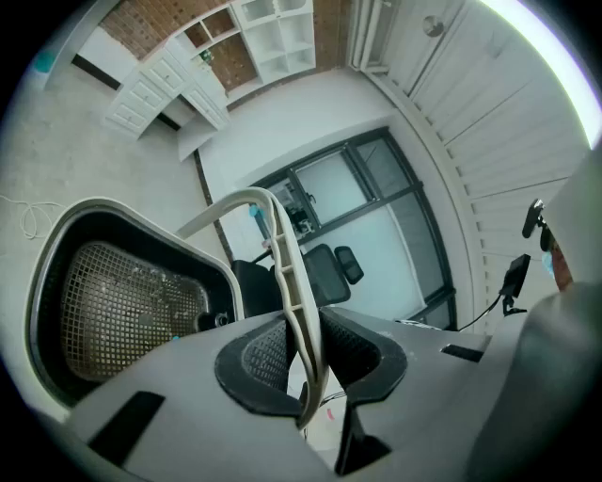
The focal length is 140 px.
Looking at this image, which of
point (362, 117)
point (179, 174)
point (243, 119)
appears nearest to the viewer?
point (179, 174)

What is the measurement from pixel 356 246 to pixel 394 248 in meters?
0.524

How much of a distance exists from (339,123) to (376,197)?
96.3cm

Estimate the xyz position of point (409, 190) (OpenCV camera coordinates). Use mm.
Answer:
(1346, -609, 1512)

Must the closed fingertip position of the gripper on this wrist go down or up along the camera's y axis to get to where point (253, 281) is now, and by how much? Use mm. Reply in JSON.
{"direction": "down", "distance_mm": 243}

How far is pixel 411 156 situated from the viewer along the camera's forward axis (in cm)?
145.5

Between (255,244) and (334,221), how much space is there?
942mm

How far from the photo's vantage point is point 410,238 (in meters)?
1.672

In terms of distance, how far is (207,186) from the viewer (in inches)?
58.14

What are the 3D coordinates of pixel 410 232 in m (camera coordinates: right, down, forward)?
(1.457, -0.074, 1.671)

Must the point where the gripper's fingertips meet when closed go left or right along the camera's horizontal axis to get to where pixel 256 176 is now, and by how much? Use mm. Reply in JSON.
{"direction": "left", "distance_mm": 580}

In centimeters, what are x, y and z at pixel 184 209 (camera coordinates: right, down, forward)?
(-112.6, -27.5, 110.1)

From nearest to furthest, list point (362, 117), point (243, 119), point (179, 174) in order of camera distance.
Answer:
1. point (179, 174)
2. point (362, 117)
3. point (243, 119)

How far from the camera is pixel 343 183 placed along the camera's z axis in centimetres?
169.9

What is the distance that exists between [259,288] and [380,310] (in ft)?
5.379

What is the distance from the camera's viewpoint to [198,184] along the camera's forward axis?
1.432 meters

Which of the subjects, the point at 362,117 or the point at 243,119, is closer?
the point at 362,117

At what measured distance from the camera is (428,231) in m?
1.643

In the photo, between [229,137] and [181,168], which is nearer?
[181,168]

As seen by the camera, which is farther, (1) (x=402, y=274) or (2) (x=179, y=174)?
(1) (x=402, y=274)

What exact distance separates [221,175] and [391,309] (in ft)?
9.102

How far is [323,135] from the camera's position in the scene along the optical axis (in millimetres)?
1351

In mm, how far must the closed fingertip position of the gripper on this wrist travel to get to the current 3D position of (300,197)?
1652

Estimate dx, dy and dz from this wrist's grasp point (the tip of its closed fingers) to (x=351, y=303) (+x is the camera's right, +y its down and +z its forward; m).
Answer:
(0.605, 0.788, 1.576)

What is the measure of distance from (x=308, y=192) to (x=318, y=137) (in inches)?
25.69

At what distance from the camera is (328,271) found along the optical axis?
47.77 inches

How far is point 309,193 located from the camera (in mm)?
1736
